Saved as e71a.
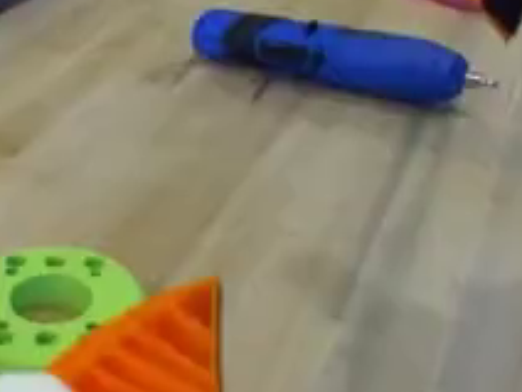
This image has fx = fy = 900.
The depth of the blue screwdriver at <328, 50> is 66.8 cm.
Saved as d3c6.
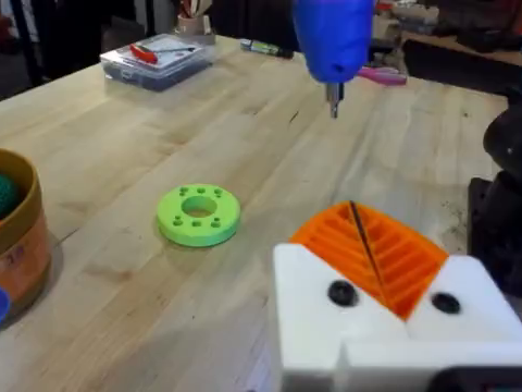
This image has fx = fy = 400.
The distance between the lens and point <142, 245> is 39.6 cm.
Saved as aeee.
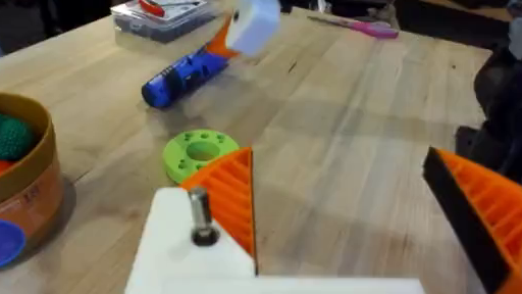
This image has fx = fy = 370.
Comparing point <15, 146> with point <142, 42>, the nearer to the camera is point <15, 146>.
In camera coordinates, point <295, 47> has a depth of 74.2 cm.
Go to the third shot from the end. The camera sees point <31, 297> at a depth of 42.8 cm.
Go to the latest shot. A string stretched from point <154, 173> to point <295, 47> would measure 44.1 cm.
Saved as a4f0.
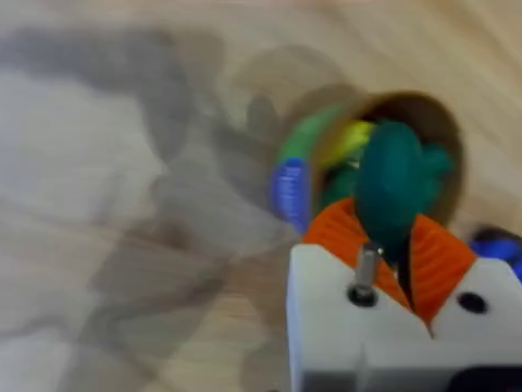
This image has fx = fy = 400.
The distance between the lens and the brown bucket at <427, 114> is 29.6 cm.
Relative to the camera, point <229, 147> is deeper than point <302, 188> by 6.1 cm.
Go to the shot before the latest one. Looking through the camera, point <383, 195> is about 42.4 cm away.
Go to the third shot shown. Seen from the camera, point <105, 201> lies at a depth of 37.4 cm.
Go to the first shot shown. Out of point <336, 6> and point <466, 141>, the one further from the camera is point <336, 6>.
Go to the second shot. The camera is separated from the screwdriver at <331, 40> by 21.2 cm.
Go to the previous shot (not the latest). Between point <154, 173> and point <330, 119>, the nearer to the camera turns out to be point <154, 173>.
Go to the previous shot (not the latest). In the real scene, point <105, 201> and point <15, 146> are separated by 9.7 cm, point to point.
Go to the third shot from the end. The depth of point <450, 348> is 8.8 cm.
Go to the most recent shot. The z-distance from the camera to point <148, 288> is 32.2 cm.
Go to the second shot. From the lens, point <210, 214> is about 43.9 cm away.
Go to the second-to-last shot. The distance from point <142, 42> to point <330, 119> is 39.0 cm.
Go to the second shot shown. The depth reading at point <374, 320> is 10.5 cm.
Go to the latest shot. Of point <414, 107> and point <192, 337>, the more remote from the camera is point <192, 337>.
